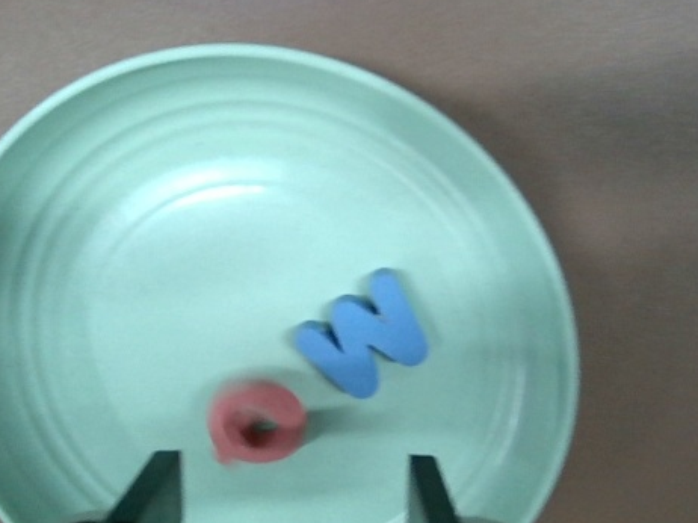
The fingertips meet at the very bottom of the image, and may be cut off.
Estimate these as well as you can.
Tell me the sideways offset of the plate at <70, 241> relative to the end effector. 8 centimeters to the left.
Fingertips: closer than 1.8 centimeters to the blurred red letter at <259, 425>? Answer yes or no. No.
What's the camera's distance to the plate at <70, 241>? Approx. 20 centimeters.
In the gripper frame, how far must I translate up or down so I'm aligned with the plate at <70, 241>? 7 centimeters up.
